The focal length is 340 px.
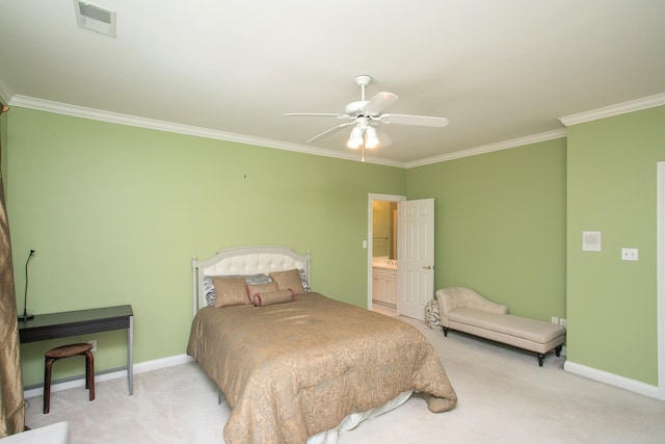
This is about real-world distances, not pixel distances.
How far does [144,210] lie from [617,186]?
4765 mm

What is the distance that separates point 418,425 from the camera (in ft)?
8.50

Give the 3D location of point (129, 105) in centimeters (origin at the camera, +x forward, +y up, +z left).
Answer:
(320, 110, 192)

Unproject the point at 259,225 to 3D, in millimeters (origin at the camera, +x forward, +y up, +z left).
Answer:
(4406, -40, 951)

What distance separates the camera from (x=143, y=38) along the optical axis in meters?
2.08

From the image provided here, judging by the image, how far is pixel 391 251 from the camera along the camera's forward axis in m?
7.35

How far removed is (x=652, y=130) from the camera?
10.0ft

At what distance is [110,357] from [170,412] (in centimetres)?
112

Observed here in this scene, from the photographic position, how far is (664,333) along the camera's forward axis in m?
2.98

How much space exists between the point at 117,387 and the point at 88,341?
0.54 meters

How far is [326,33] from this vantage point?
2012 mm

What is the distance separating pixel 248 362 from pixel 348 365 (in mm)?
696

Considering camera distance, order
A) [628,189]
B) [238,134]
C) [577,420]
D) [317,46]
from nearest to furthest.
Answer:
[317,46]
[577,420]
[628,189]
[238,134]

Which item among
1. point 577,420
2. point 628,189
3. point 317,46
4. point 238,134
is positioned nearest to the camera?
point 317,46

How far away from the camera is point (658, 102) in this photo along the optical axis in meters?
2.98

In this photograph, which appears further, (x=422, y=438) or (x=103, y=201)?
(x=103, y=201)

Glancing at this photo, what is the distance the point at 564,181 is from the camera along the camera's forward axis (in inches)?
159

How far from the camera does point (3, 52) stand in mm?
2266

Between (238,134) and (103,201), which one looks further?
(238,134)

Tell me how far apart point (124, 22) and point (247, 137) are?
236cm

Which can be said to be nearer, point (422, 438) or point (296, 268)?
point (422, 438)

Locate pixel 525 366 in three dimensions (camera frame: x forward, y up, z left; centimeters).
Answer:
(371, -158, -211)

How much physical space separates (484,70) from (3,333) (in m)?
3.66
